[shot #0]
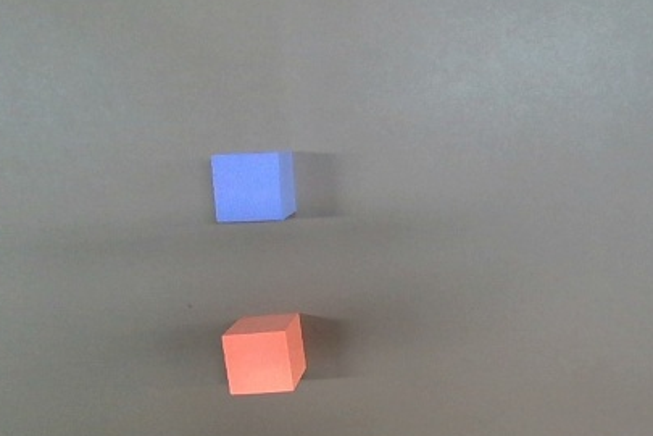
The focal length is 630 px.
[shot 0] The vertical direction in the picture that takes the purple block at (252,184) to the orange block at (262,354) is down.
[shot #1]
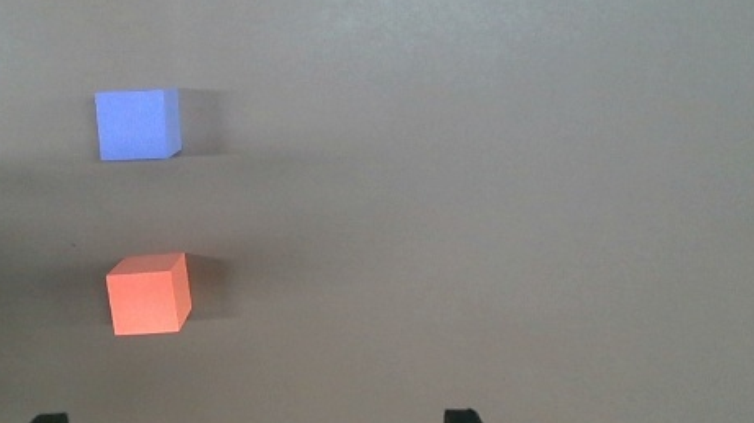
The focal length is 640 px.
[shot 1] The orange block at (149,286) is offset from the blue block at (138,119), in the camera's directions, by 0.002 meters right, 0.152 meters down and 0.034 meters forward.
